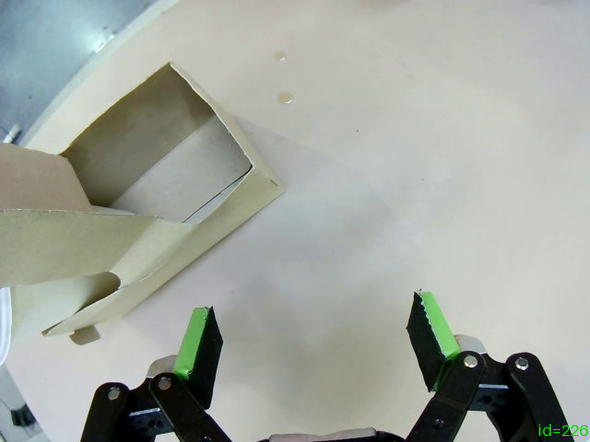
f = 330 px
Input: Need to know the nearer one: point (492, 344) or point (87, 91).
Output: point (492, 344)
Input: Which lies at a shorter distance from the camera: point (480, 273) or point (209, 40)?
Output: point (480, 273)
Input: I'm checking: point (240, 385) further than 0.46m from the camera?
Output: no
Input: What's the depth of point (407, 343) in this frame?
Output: 0.23m
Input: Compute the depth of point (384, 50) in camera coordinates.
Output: 0.24m
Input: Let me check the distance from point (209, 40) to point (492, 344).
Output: 0.35m
